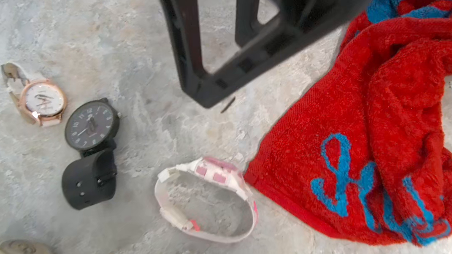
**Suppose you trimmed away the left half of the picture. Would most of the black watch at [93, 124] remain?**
no

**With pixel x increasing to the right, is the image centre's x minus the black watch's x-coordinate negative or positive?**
positive

